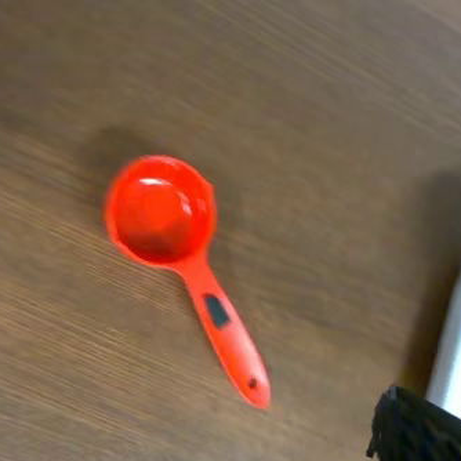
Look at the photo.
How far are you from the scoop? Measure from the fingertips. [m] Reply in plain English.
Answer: The gap is 0.172 m.
